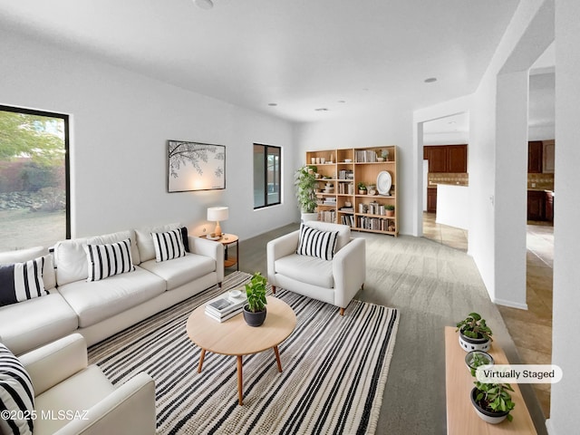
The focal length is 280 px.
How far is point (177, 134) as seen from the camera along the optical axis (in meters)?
4.18

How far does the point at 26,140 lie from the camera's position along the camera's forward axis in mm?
2822

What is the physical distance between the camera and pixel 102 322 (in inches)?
93.8

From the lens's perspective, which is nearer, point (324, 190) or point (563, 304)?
point (563, 304)

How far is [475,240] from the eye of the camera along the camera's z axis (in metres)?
4.38

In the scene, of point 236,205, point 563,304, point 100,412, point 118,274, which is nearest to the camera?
point 100,412

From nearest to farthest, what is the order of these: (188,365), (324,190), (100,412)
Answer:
(100,412), (188,365), (324,190)

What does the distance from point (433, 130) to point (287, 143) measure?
13.3ft

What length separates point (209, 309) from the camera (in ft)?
7.23

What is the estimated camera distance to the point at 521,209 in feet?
9.54

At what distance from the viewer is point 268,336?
194 cm

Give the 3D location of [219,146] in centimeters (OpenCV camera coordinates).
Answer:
(-125, -127, 491)

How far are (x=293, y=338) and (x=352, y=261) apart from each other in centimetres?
100

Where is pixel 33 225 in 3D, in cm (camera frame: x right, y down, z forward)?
(-270, 8, 291)

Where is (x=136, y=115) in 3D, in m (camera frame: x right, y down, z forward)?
(-2.02, -1.34, 3.64)

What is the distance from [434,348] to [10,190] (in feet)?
13.8

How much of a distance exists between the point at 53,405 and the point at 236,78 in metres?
3.85

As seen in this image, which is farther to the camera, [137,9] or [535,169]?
[535,169]

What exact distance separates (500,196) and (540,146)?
717cm

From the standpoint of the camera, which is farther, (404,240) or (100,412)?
(404,240)

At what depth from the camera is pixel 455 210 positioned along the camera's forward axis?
279 inches

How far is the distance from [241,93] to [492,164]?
3730mm

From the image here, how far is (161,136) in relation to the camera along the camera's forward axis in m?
3.97
